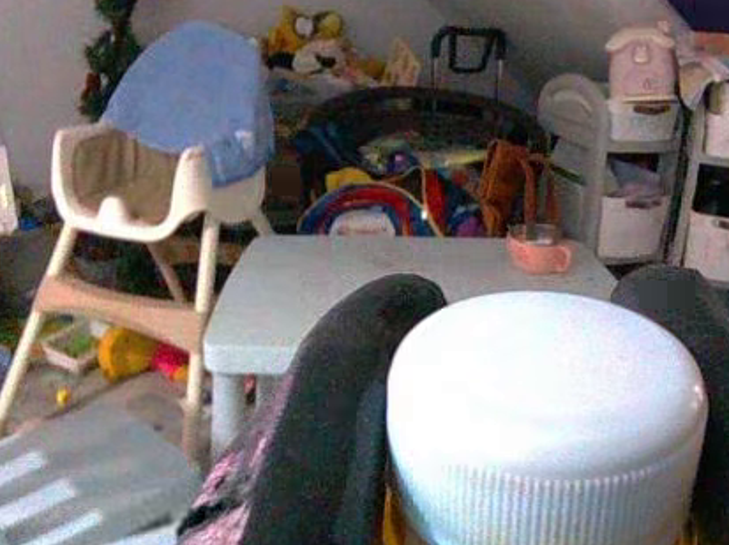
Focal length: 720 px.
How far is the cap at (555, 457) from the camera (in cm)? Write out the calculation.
Real size ≈ 2.7 cm
Opposite edges: (390, 457), (699, 457)
Apparent size = 699 - 390 = 309 px
Distance = focal length * real size / apparent size = 720 * 2.7 / 309 = 6.3 cm
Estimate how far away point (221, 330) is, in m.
1.025
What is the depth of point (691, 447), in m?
0.061
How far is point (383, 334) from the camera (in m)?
0.072
